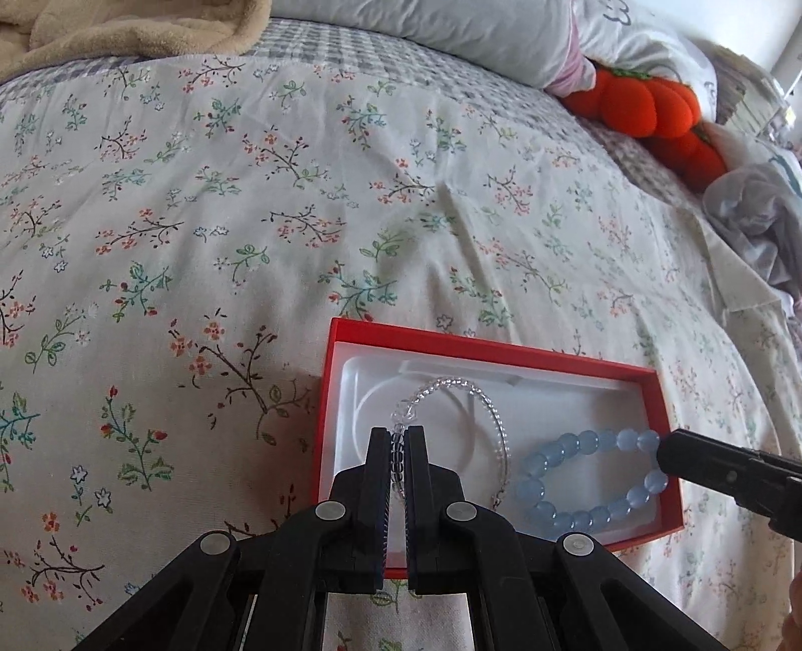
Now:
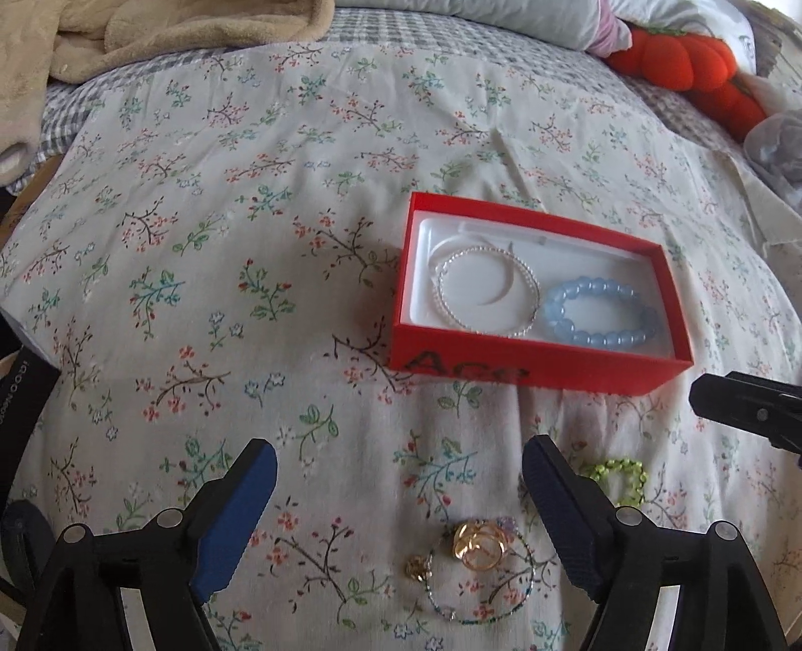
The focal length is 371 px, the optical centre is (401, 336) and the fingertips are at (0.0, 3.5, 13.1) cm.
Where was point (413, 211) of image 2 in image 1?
[334, 343]
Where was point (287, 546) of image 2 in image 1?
out of view
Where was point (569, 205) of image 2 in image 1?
[534, 296]
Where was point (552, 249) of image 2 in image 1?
[525, 390]
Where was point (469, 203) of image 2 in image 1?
[415, 334]
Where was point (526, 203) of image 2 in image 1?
[483, 300]
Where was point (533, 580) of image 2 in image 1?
out of view
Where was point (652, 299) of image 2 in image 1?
[641, 443]
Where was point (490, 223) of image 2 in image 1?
[444, 359]
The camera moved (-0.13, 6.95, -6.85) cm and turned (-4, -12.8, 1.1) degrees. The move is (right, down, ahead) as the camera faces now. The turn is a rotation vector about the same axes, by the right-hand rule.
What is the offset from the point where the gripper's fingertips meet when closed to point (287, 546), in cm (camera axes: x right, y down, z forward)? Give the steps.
Match in image 1: out of view, so can't triangulate
Estimated depth ≈ 16.2 cm
Right of the camera ≈ -5.9 cm
Down from the camera ≈ 10.8 cm
Offset = (right, down, depth) - fingertips = (-5.9, 10.8, 16.2) - (0.0, 3.5, 13.1) = (-5.9, 7.3, 3.1) cm
Would the fingertips close on that exact spot? no
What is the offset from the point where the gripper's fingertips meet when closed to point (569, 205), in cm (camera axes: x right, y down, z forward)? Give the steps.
Match in image 1: (534, 296)
Lens distortion: too large to triangulate
Estimated depth ≈ 29.2 cm
Right of the camera ≈ 15.0 cm
Down from the camera ≈ -11.8 cm
Offset = (right, down, depth) - fingertips = (15.0, -11.8, 29.2) - (0.0, 3.5, 13.1) = (15.0, -15.3, 16.1) cm
Would the fingertips close on that exact spot? no
